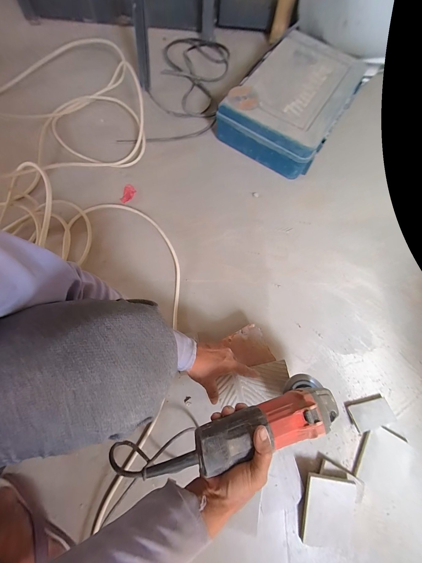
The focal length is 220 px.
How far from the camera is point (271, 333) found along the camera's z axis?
1.779 ft

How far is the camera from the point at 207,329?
21.55 inches

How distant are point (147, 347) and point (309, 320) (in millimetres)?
490

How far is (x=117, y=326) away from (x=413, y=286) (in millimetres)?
745

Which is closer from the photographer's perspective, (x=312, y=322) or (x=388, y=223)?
(x=312, y=322)

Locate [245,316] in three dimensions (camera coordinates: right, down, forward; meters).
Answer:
(0.086, 0.088, 0.554)

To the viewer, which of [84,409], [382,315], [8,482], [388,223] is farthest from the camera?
[388,223]

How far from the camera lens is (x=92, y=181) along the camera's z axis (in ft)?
2.077

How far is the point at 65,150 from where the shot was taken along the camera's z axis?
0.640m

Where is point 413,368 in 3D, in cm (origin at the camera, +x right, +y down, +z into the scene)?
(48.6, 20.8, 52.6)

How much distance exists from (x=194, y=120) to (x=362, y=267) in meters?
0.700

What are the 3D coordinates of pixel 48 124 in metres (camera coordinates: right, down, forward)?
(-0.468, -0.450, 0.631)

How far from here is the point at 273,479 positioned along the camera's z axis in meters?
0.446

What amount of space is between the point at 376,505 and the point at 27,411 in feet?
2.159

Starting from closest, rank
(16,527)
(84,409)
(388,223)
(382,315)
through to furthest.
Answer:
(84,409)
(16,527)
(382,315)
(388,223)

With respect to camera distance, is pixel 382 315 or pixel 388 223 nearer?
pixel 382 315

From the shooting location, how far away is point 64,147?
64.0 centimetres

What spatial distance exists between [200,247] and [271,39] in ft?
3.042

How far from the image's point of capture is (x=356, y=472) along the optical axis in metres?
0.455

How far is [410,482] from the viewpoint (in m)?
0.457

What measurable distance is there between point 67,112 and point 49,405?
2.881ft

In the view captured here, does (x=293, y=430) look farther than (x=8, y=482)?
No

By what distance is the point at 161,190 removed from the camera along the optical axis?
64.1cm
